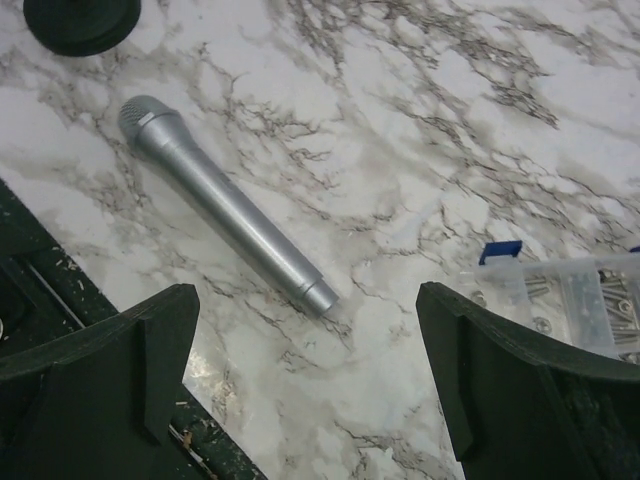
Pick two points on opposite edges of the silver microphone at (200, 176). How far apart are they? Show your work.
Actual span ≈ 22.9 cm
Edges: (126, 102), (331, 306)
Span in the image = √((331 - 126)² + (306 - 102)²) = 289 px
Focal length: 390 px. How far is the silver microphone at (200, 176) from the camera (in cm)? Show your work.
Depth = focal length · actual span / span in the image = 390 · 22.9 / 289 = 30.9 cm
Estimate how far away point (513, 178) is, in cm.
33.7
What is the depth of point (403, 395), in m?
0.290
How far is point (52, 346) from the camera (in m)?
0.089
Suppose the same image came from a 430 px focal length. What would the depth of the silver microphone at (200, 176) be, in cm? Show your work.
Depth = focal length · actual span / span in the image = 430 · 22.9 / 289 = 34.1 cm
